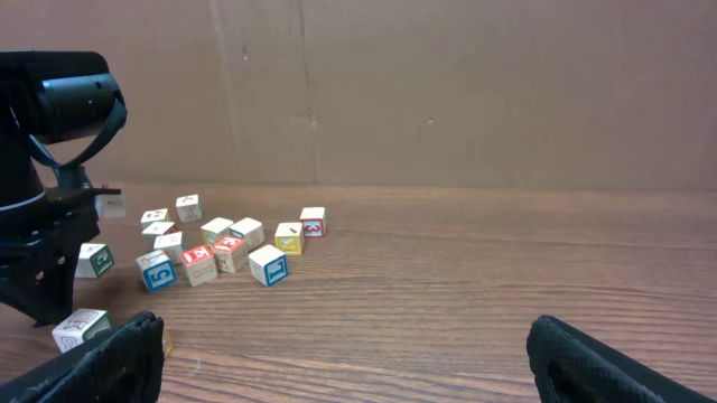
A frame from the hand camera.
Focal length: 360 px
Which direction should the gripper move sideways to line up with the A-lettered cube at (197,258)? left
Should the A-lettered cube at (197,258) go down or up in the frame in order to reach the animal cube at (87,320)? down
With the animal cube at (87,320) as reference, answer right or left: where is the A-lettered cube at (197,258) in the image? right
